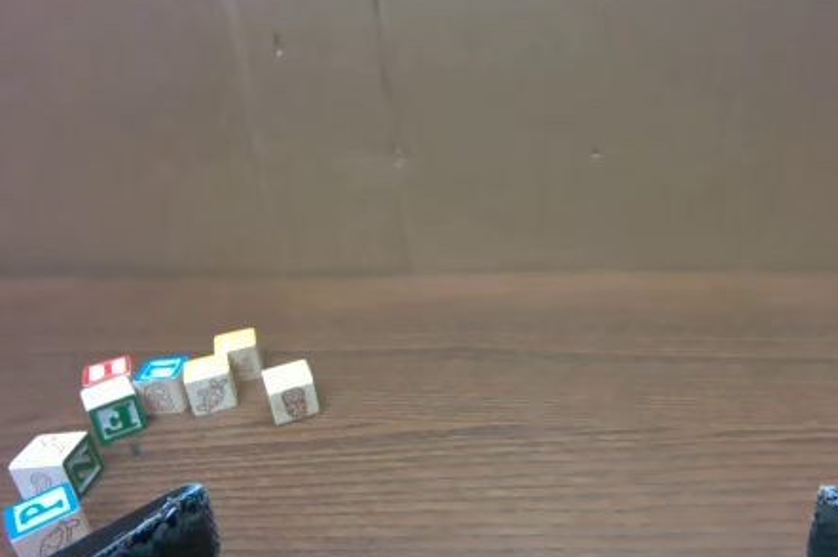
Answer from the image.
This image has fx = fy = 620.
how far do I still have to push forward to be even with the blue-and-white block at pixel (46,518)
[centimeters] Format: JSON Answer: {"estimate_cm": 16.4}
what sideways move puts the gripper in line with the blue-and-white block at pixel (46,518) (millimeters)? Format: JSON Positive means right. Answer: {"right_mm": -239}
